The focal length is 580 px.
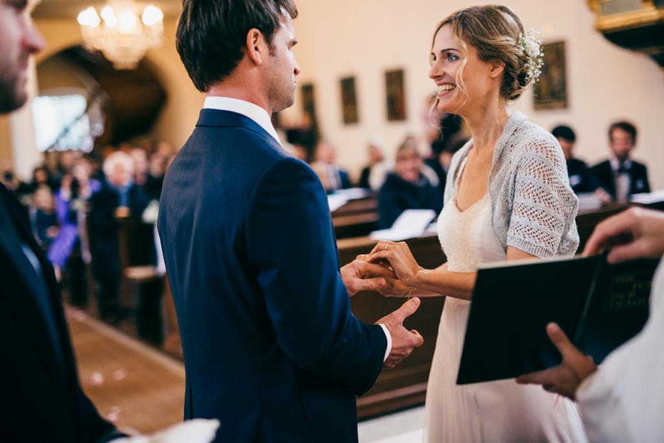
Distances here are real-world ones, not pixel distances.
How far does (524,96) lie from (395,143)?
10.2 feet

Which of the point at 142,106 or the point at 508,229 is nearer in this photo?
the point at 508,229

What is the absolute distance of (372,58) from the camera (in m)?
10.4

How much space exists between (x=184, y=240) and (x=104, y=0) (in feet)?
40.2

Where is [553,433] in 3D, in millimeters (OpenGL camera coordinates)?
(631, -605, -1663)

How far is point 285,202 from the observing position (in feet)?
3.74

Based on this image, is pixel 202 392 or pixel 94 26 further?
pixel 94 26

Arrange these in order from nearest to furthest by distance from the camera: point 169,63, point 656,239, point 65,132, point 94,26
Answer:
point 656,239 → point 94,26 → point 169,63 → point 65,132

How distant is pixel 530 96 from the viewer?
737 cm

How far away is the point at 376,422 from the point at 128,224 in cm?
370

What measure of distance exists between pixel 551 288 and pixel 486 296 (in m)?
0.13

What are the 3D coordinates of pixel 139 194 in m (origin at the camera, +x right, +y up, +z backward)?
(-2.28, 0.31, -6.91)

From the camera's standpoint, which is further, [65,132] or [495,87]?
[65,132]

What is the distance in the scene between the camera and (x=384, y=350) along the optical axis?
132 centimetres

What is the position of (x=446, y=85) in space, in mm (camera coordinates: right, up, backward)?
(333, 395, -1699)

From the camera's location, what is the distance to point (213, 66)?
4.15ft

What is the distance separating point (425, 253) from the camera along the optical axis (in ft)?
11.1

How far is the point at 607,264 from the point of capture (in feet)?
3.48

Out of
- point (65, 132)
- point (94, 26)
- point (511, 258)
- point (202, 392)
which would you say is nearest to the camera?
point (202, 392)

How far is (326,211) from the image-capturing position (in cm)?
121

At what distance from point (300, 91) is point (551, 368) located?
38.8 feet

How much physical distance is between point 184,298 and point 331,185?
800 centimetres

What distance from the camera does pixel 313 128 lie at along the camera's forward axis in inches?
476
